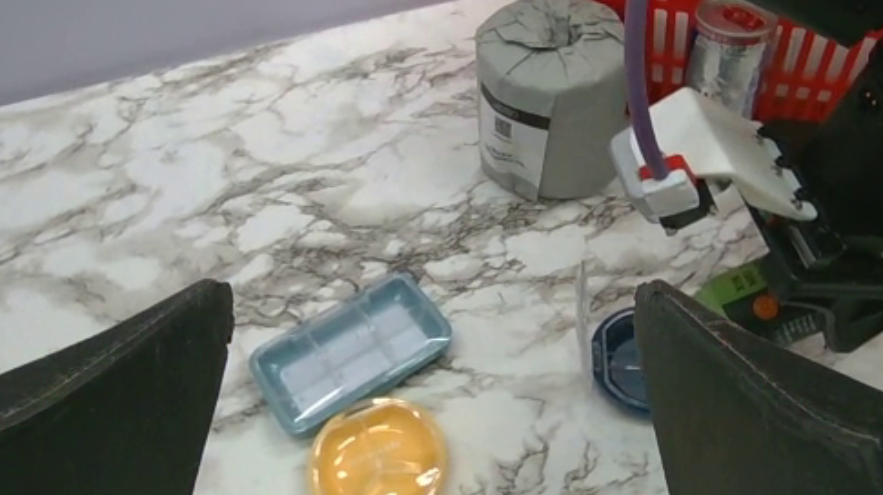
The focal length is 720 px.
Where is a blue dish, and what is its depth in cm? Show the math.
Position in the image: (345, 355)
Edges: (268, 400), (434, 305)
Size in the image = √((434 - 268)² + (400 - 305)²) = 191 px
Real size ≈ 11.5 cm
Depth = focal length · real size / size in the image = 720 · 11.5 / 191 = 43.4 cm
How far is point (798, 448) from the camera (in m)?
0.080
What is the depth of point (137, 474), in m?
0.107
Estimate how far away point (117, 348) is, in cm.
10.5
